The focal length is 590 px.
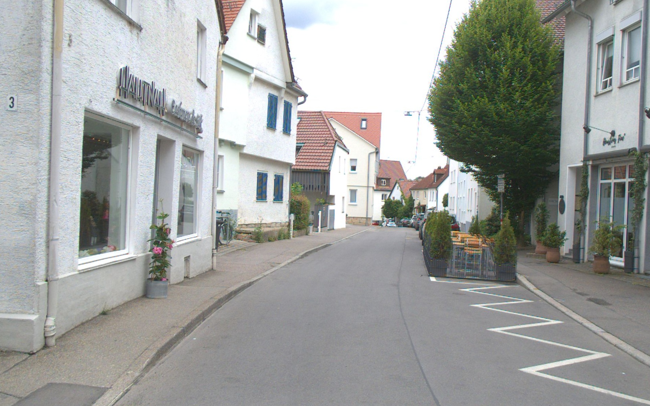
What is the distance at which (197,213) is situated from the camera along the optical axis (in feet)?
39.0

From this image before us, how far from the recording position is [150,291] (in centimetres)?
836

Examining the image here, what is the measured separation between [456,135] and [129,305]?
1682 cm

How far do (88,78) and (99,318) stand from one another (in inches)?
102

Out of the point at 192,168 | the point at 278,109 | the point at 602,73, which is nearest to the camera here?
the point at 192,168

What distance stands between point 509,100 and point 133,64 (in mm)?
16063

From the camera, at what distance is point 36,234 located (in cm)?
555

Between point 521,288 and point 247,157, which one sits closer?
point 521,288

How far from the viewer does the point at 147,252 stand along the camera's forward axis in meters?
8.52

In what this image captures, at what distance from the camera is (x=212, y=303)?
8375 mm

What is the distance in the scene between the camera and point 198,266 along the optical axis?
37.5 ft

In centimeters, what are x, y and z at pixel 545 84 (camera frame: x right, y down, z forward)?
(776, -396, 2051)

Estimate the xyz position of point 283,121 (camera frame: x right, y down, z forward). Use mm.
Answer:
(-1742, -3240, 24588)

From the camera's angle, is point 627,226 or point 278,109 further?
point 278,109

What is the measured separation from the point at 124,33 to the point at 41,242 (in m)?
2.97

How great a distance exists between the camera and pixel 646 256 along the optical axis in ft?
47.7

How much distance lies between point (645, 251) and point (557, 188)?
8.12 m

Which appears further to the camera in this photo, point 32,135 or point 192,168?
point 192,168

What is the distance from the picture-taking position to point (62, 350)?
18.5 feet

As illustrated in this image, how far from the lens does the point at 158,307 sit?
786cm

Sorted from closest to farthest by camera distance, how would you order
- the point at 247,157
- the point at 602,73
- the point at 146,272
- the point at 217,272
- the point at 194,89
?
the point at 146,272 → the point at 194,89 → the point at 217,272 → the point at 602,73 → the point at 247,157

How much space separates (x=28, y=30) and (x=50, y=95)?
1.95 feet

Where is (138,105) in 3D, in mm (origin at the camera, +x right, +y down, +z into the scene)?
(-2497, -1243, 7912)
